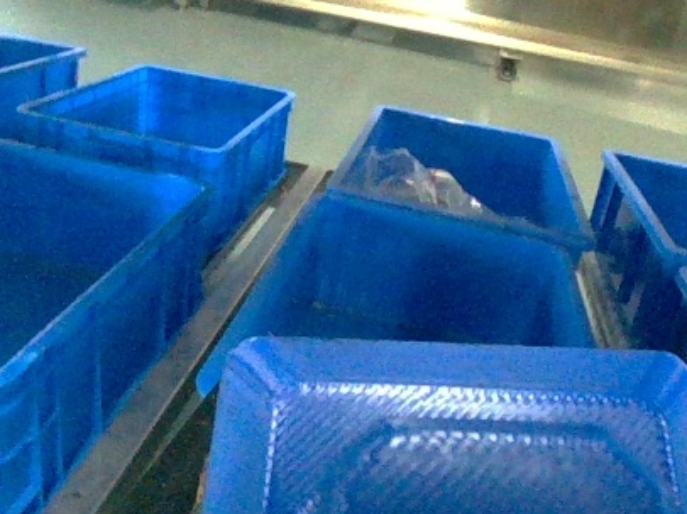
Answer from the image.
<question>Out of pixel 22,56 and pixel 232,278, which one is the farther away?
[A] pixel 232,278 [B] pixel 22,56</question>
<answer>B</answer>
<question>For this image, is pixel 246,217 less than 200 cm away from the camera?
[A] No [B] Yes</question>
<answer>B</answer>
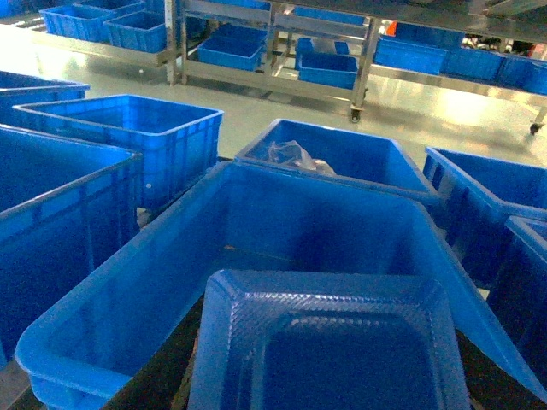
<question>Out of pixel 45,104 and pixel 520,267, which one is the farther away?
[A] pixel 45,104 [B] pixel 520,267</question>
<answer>A</answer>
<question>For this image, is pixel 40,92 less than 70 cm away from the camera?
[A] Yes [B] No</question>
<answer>B</answer>
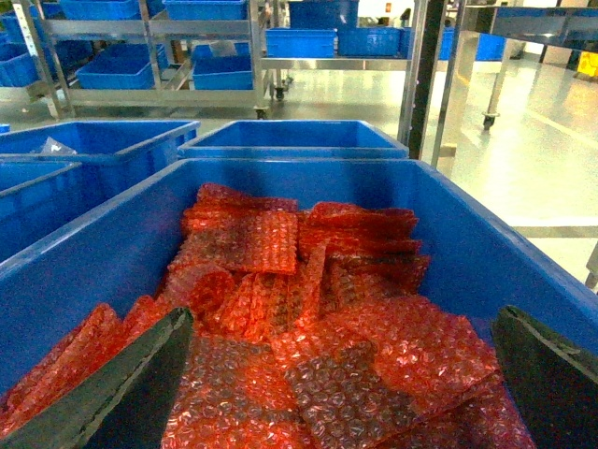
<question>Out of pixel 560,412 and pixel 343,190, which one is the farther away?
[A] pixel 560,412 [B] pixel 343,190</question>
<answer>B</answer>
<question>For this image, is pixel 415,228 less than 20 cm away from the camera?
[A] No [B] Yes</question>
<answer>A</answer>
